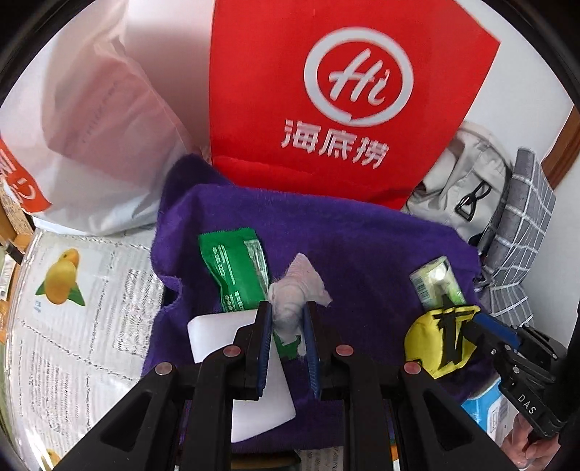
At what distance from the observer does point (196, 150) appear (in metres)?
0.19

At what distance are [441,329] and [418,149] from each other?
17.0 cm

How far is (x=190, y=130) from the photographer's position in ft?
0.59

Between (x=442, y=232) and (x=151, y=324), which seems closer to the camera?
(x=151, y=324)

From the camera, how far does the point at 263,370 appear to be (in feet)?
0.24

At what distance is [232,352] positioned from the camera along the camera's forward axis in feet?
0.25

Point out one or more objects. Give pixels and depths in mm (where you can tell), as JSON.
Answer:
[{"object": "white sponge block", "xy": [217, 333], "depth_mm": 121}, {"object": "crumpled white tissue", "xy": [297, 286], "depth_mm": 131}, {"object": "white plastic bag", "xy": [90, 137]}, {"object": "purple towel", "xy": [362, 246], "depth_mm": 230}, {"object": "green packet", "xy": [232, 271], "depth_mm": 180}, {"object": "red paper bag", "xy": [344, 98], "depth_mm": 136}]

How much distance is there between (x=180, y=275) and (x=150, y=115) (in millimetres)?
132

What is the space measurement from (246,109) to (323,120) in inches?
2.45

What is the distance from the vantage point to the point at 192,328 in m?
0.12

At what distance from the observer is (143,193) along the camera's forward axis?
0.16 metres

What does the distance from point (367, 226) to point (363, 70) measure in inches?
6.29

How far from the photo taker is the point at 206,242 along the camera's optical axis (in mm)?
186

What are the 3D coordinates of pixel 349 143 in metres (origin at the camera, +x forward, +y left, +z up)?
(0.173, -0.055, 0.095)

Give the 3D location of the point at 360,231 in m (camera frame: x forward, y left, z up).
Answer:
(0.233, -0.081, 0.022)

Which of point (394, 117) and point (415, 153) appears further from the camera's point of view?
point (415, 153)

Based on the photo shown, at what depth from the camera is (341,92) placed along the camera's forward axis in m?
0.13

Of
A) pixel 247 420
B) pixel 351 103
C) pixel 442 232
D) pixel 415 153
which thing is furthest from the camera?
pixel 442 232
